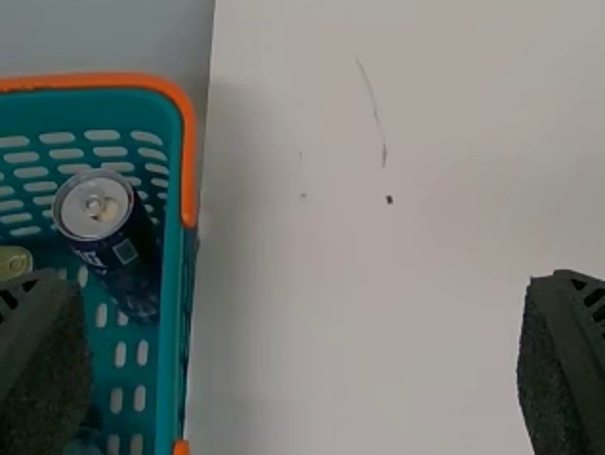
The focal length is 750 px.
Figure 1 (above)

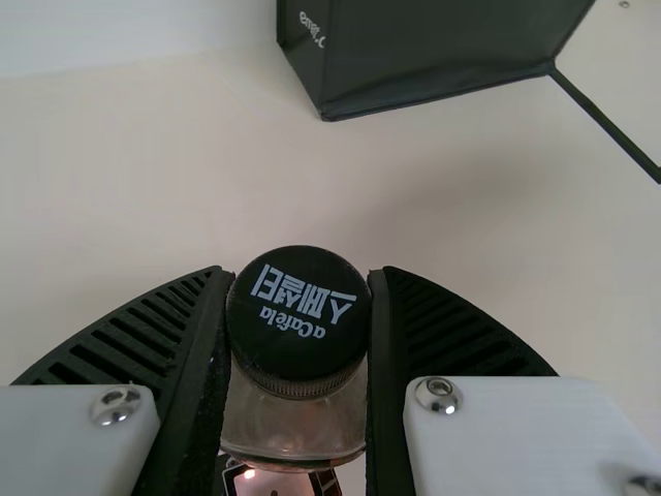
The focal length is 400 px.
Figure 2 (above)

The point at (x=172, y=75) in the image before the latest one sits 73.1 cm from the camera.
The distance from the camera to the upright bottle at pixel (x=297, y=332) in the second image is 10.3 cm.
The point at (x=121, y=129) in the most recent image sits 35.1 cm from the camera.
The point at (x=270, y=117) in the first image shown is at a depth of 54.2 cm.
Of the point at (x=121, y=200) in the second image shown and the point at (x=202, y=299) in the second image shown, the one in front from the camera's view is the point at (x=202, y=299) in the second image shown.
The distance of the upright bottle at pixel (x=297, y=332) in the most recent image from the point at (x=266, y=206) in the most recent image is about 23.1 cm.
